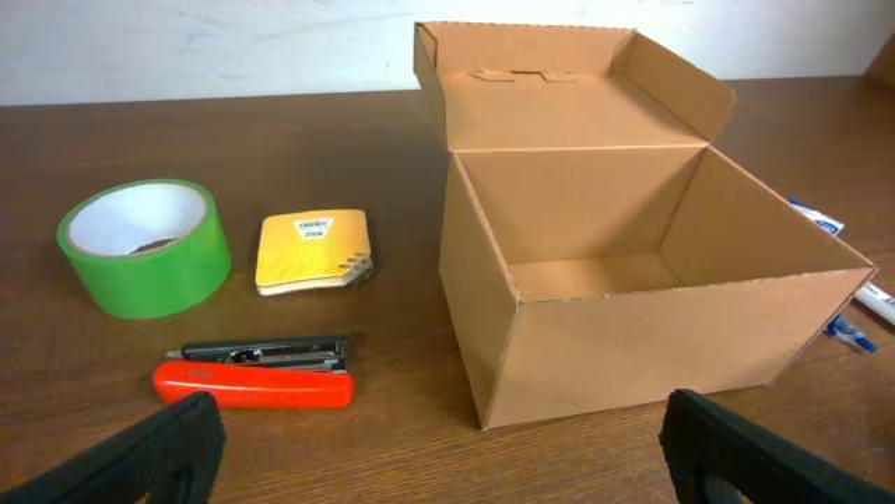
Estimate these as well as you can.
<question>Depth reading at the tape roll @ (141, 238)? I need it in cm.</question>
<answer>33.6</answer>
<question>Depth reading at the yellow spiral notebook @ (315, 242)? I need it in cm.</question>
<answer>33.4</answer>
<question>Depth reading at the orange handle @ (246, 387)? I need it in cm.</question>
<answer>23.8</answer>
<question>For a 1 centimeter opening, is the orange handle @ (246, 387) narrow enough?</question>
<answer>no</answer>
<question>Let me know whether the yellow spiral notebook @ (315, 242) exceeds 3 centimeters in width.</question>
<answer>yes</answer>
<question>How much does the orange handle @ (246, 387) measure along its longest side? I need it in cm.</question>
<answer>10.2</answer>
